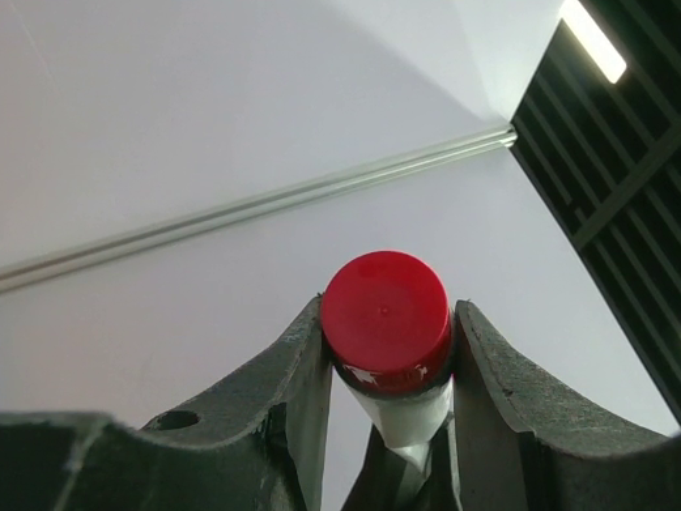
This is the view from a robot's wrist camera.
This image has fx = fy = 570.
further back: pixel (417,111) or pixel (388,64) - Pixel (417,111)
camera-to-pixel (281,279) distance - 35.9 inches
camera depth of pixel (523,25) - 31.9 inches
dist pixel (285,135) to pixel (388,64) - 7.1 inches
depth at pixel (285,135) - 32.8 inches
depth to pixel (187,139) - 29.9 inches
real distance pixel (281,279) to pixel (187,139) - 10.5 inches
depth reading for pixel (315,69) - 28.9 inches
